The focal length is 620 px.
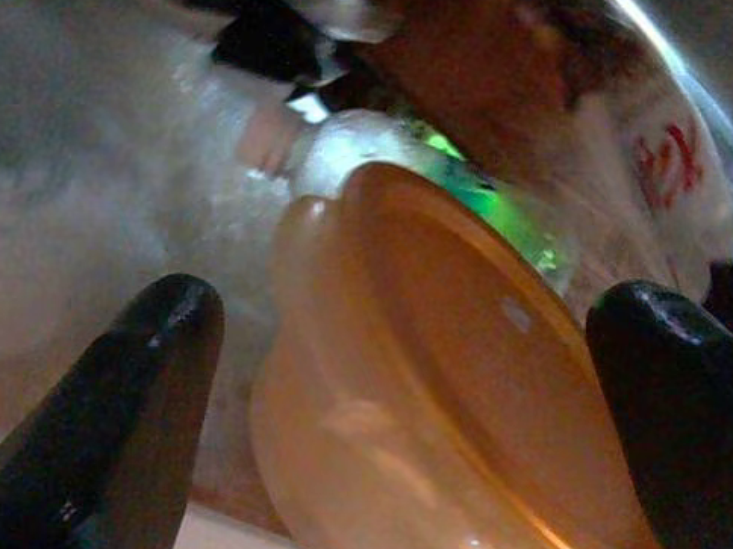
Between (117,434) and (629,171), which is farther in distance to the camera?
(629,171)

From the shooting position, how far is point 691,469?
0.245ft

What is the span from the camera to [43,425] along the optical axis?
64mm

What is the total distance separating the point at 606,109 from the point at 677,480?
237 millimetres

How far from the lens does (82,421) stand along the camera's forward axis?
0.064 meters

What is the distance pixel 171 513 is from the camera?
0.079m

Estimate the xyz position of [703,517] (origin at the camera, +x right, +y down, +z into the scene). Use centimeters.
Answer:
(4.0, 2.9, 7.2)

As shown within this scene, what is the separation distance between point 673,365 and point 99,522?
68 millimetres

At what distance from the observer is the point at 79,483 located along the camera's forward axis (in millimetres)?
58

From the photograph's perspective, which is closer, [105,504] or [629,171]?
[105,504]

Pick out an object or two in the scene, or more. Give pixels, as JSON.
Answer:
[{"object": "tub", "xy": [453, 427]}]

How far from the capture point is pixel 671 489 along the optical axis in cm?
7.8

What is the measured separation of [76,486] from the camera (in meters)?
0.058

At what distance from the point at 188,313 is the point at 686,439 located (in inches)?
2.62

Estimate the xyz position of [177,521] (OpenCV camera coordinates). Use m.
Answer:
(-0.025, 0.033, 0.083)

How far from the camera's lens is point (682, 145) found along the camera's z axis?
315 mm

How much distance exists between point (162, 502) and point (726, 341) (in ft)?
0.235
